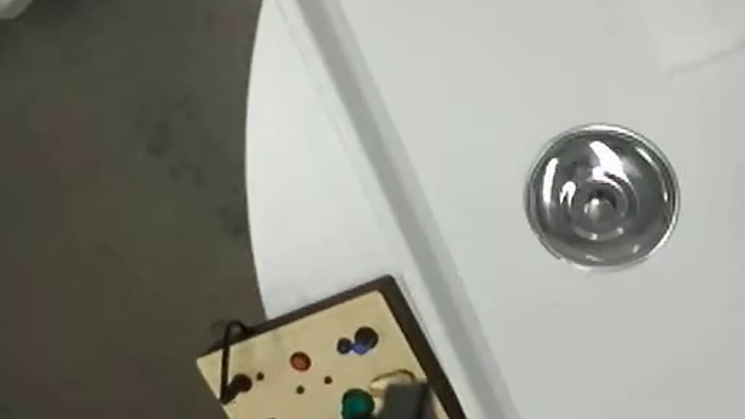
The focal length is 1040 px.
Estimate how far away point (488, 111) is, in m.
0.633
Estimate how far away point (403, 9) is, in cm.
61.5
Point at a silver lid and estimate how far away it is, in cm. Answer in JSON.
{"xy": [600, 182], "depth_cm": 63.5}
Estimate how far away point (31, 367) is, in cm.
168.9
